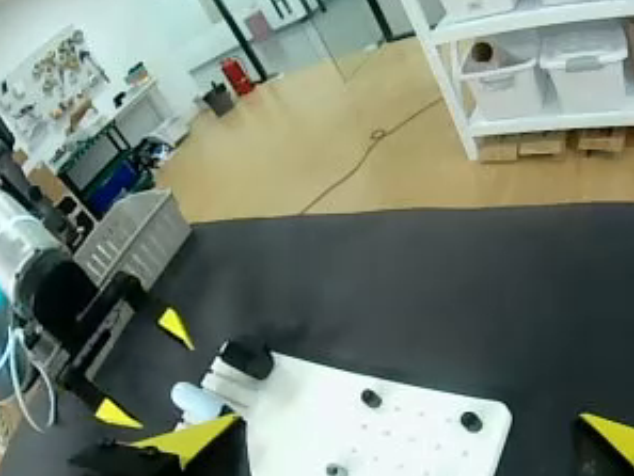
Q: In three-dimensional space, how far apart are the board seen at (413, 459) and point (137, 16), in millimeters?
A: 4987 mm
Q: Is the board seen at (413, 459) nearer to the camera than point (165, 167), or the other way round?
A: the board seen at (413, 459)
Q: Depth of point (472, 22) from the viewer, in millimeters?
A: 1304 mm
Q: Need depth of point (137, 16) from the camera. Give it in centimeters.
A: 409.4 cm
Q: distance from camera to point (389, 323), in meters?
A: 0.367 m
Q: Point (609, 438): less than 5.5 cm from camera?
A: no
